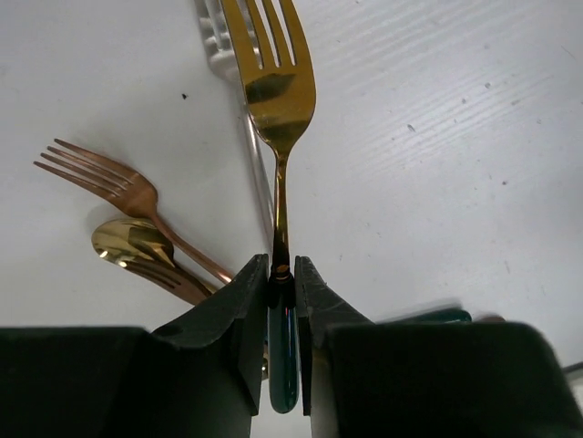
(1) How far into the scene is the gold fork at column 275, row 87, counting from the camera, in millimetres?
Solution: 128 millimetres
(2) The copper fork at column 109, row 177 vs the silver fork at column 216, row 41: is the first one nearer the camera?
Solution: No
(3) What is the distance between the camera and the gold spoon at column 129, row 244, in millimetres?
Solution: 203 millimetres
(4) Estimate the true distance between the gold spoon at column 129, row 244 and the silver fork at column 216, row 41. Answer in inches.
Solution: 4.7 inches
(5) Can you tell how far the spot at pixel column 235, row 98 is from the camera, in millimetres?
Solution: 180 millimetres
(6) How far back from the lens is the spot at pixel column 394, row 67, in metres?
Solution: 0.176 metres
